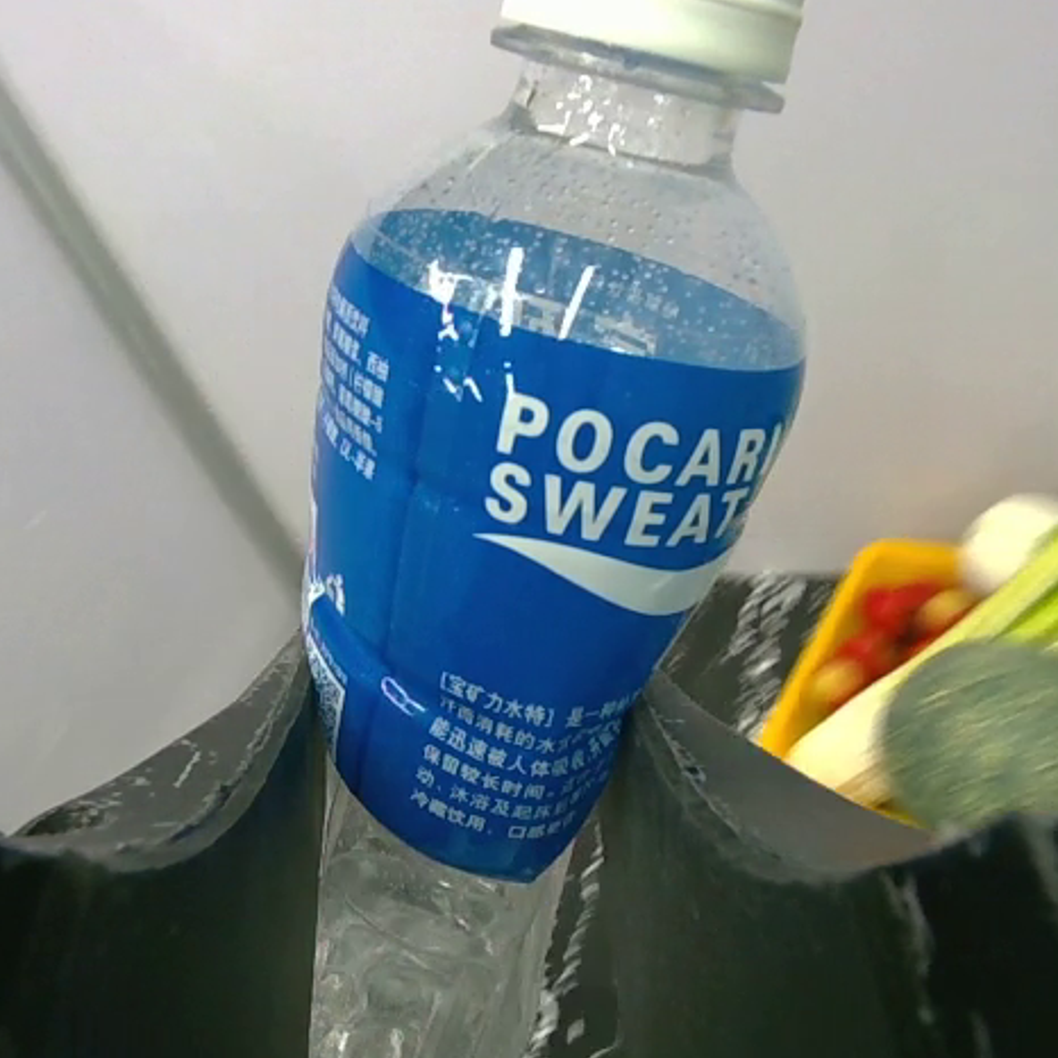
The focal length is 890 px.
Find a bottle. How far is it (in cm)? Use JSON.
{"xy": [566, 334], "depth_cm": 8.2}
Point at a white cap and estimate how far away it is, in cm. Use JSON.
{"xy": [727, 32], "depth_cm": 8.5}
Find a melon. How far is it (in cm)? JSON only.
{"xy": [1000, 729], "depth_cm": 40.4}
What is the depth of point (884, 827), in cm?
7.2
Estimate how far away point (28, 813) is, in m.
0.773
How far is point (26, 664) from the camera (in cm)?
77.5
